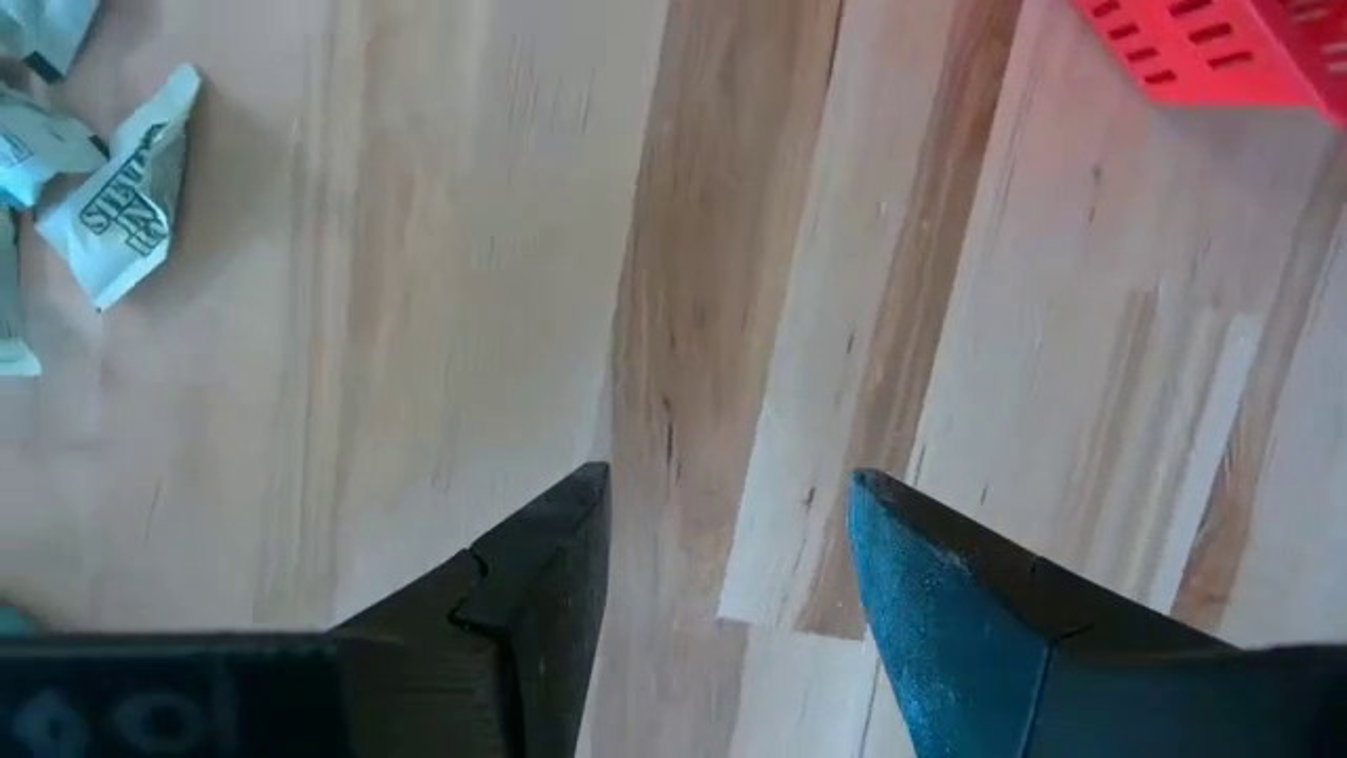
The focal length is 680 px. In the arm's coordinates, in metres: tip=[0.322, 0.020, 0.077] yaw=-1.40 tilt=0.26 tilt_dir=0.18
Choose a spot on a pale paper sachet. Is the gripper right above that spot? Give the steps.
Pale paper sachet: pixel (110, 224)
Going straight down, the gripper lands at: (716, 427)
Offset right in the image: about -0.157 m
Offset up in the image: about 0.054 m
Image right, in the arm's axes = (cos(yaw), sin(yaw)) = (cos(-1.40), sin(-1.40)) = (0.170, -0.985)
Image up, in the arm's axes = (-sin(yaw), cos(yaw)) = (0.985, 0.170)
Move = offset right * image right + offset up * image up = -0.157 * (0.170, -0.985) + 0.054 * (0.985, 0.170) = (0.026, 0.164) m
New position = tip + move = (0.322, 0.020) + (0.026, 0.164) = (0.348, 0.184) m
Length of the move = sqrt(0.026^2 + 0.164^2) = 0.166 m
Lined up (within 0.02 m)? 0.166 >= 0.02, so no
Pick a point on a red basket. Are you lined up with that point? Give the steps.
Red basket: pixel (1209, 51)
Going straight down, the gripper lands at: (716, 427)
Offset right in the image: about 0.100 m
Offset up in the image: about 0.085 m
Image right, in the arm's axes = (cos(yaw), sin(yaw)) = (cos(-1.40), sin(-1.40)) = (0.170, -0.985)
Image up, in the arm's axes = (-sin(yaw), cos(yaw)) = (0.985, 0.170)
Move = offset right * image right + offset up * image up = 0.100 * (0.170, -0.985) + 0.085 * (0.985, 0.170) = (0.101, -0.084) m
New position = tip + move = (0.322, 0.020) + (0.101, -0.084) = (0.423, -0.064) m
Length of the move = sqrt(0.101^2 + (-0.084)^2) = 0.131 m
Lined up (within 0.02 m)? 0.131 >= 0.02, so no
